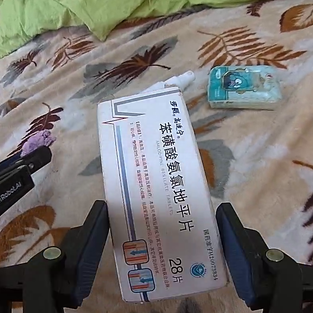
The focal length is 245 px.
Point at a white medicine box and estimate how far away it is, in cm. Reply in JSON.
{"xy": [157, 193], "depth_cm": 11.2}
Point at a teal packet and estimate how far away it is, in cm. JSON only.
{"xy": [243, 88], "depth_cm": 24.3}
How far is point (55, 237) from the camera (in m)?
0.206
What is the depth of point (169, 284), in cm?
9.6
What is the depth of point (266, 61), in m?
0.289
